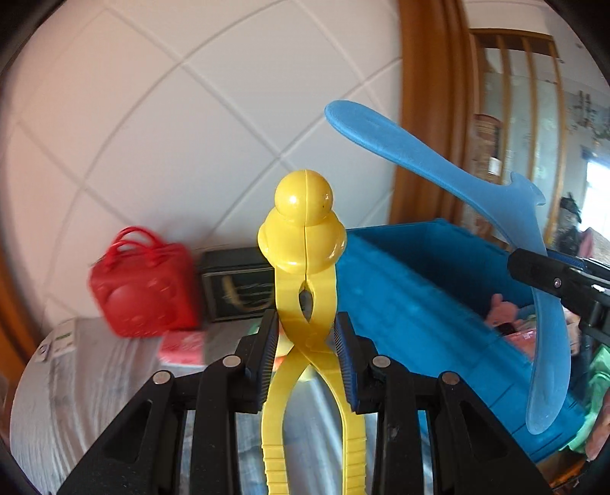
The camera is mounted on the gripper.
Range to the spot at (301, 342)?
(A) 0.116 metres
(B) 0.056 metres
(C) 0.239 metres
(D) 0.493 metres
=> (A) 0.116 metres
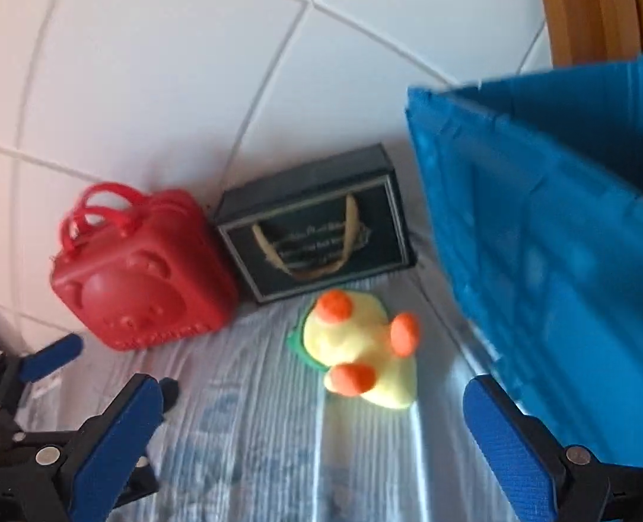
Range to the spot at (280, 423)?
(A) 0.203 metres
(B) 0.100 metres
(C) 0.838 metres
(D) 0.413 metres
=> (D) 0.413 metres
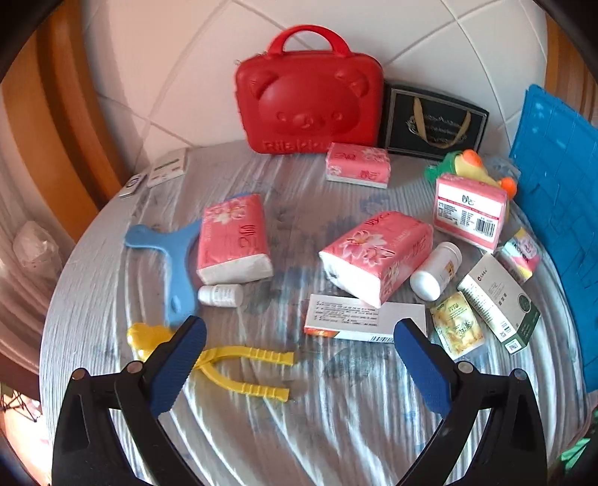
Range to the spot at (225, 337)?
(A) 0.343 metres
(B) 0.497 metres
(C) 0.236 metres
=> (C) 0.236 metres
